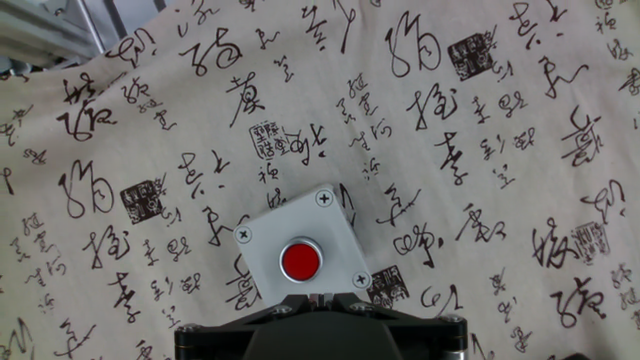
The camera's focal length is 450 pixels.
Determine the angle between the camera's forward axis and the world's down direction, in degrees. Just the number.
4
